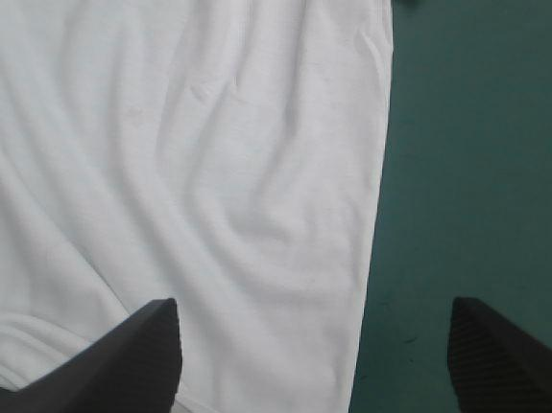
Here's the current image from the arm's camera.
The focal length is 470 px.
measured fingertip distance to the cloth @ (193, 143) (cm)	18.8
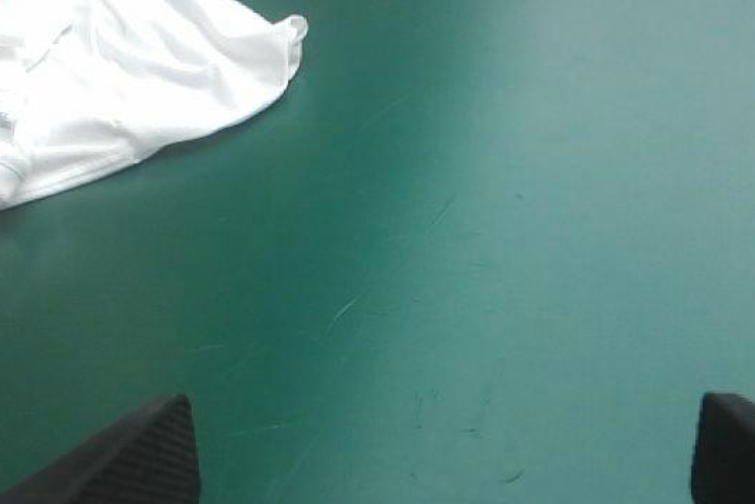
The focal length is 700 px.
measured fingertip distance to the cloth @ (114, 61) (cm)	39.1
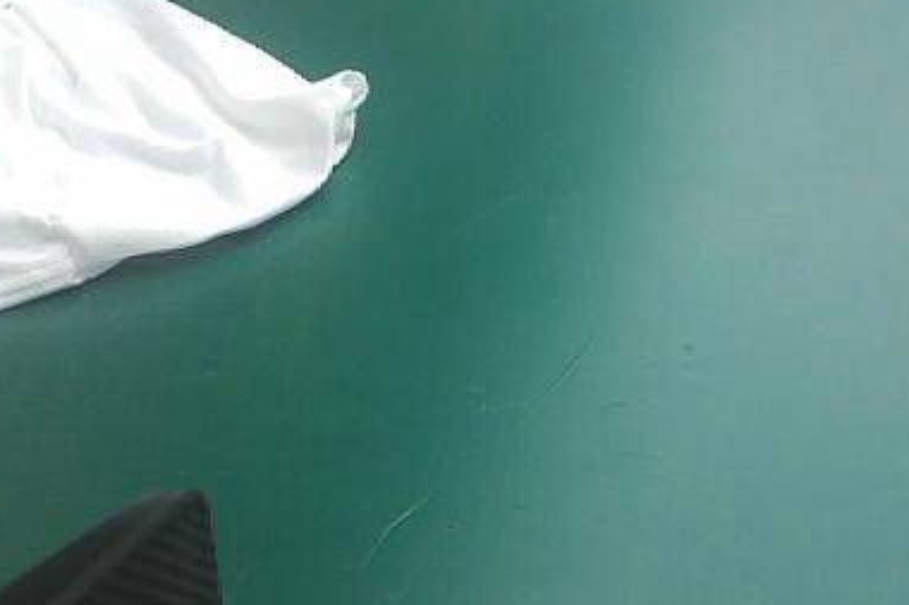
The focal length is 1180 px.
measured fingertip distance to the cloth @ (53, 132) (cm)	40.4
